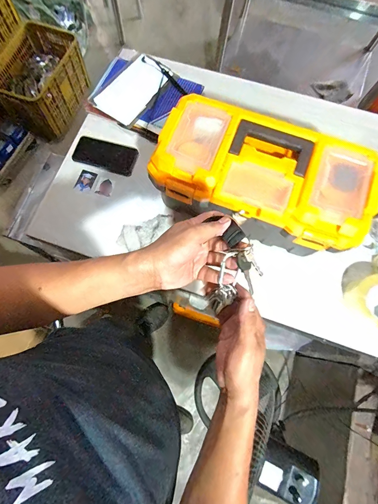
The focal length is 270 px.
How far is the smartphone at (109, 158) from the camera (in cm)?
74.5
